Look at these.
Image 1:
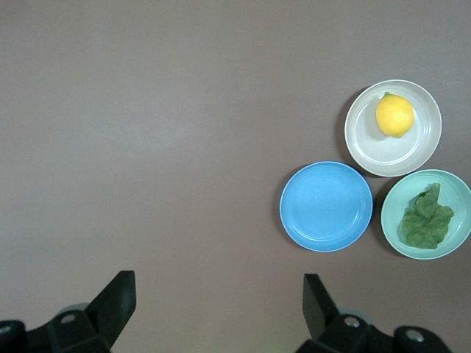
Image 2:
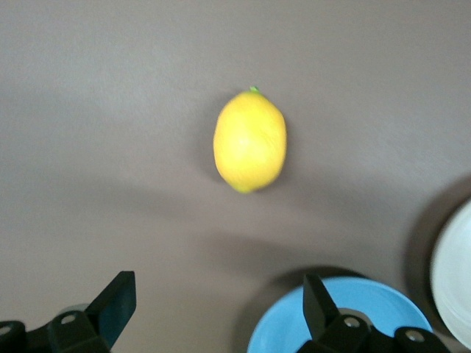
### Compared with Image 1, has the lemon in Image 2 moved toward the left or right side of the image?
Left

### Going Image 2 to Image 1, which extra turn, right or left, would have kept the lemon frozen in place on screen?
Right

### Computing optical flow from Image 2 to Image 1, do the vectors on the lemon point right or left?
Right

